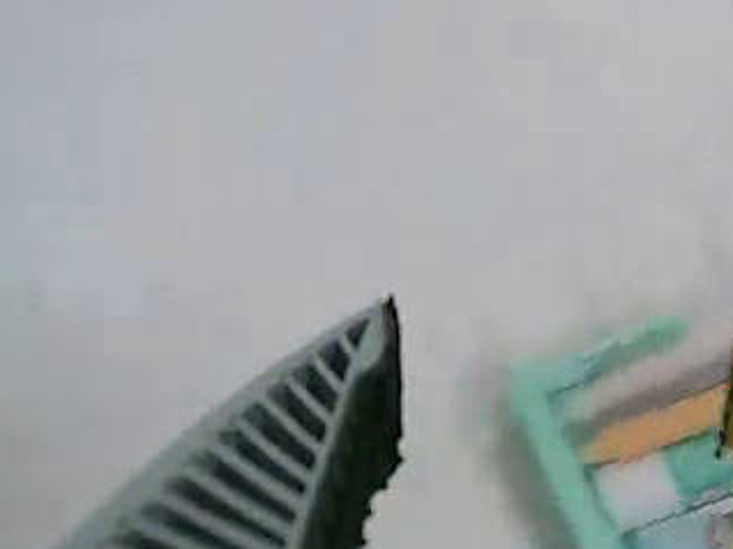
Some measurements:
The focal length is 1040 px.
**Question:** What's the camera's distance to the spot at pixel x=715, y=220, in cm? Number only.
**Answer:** 33.2

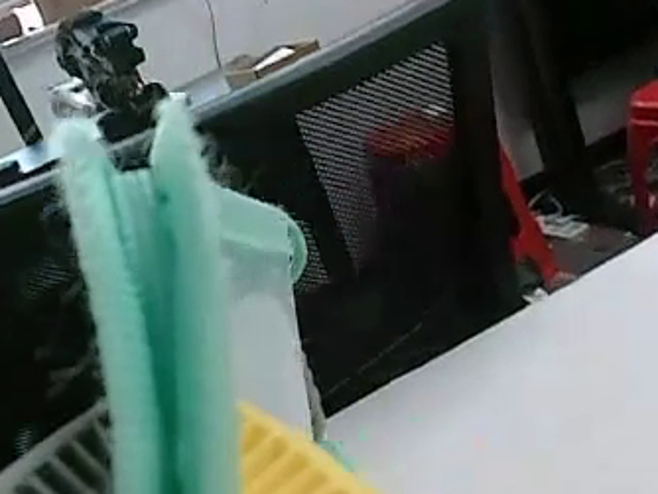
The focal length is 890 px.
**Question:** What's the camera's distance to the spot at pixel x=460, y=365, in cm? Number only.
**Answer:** 52.7

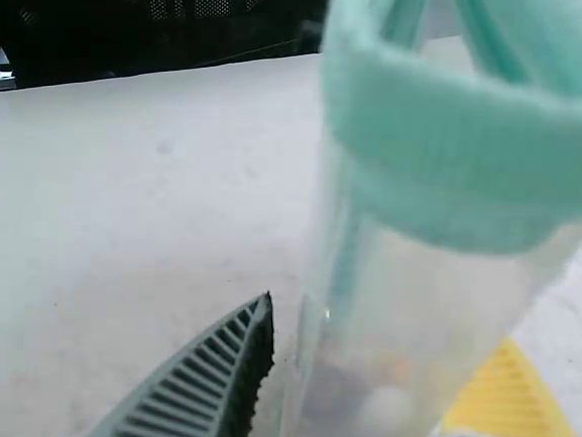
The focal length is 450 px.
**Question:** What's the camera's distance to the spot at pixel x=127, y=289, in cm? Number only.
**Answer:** 28.0

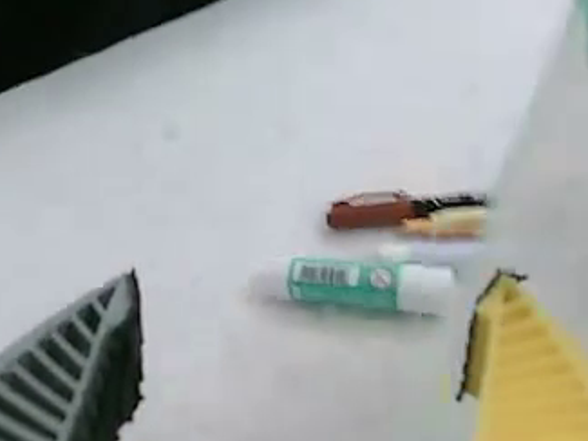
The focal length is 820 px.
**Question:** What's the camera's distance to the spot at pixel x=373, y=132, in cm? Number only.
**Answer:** 44.3

